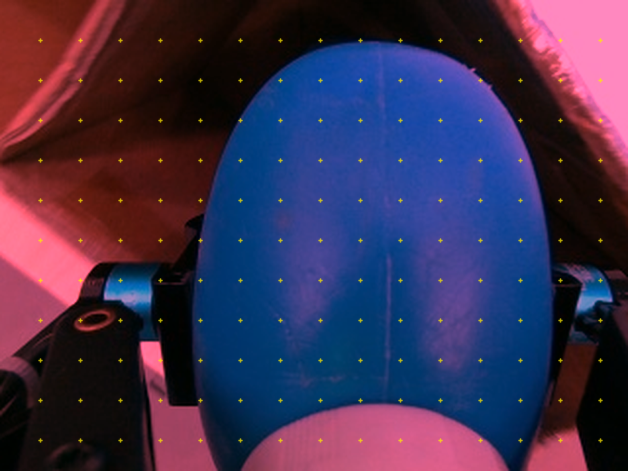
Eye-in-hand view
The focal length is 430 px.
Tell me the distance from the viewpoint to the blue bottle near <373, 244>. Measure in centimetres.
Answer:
6.7
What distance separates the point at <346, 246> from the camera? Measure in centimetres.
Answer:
6.7
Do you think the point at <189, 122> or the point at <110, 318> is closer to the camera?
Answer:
point at <110, 318>
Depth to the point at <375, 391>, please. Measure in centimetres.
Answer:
6.3
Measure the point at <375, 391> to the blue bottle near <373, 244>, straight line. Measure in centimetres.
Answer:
2.2
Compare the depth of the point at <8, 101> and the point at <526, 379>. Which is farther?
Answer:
point at <8, 101>
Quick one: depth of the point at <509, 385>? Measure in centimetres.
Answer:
6.7
